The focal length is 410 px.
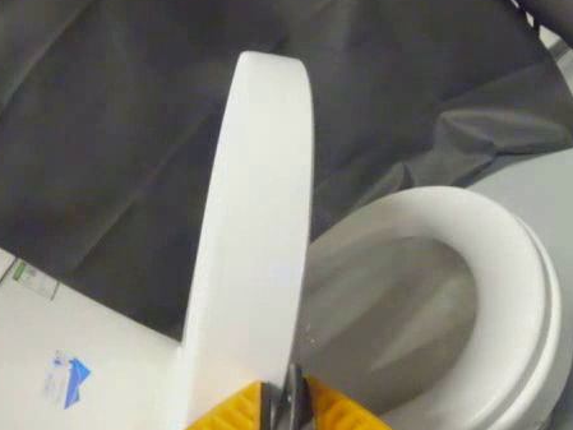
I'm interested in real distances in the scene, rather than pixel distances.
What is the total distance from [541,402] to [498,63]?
93.4 cm

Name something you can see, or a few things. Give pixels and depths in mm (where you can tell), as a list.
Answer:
- bowl (391, 318)
- seat ring (512, 318)
- tank (38, 382): 378 mm

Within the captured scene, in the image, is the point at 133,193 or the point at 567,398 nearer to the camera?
the point at 567,398

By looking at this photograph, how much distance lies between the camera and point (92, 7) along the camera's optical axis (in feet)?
2.455

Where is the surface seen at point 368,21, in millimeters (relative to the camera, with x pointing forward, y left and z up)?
(896, -202, 549)

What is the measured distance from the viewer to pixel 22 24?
70.1cm

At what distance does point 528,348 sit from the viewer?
23.6 cm

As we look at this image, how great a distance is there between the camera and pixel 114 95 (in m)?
0.877

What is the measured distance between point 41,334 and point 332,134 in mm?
881

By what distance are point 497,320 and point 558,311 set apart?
0.051 meters

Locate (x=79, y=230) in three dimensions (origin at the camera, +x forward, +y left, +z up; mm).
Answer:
(1006, 554, -45)

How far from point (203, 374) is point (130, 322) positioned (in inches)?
20.19

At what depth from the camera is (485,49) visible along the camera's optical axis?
2.778 feet

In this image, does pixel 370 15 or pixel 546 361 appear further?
pixel 370 15

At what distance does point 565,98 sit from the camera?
83.2cm

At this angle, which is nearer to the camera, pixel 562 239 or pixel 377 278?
pixel 377 278

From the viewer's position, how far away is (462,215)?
1.226 feet

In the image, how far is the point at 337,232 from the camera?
1.583 feet
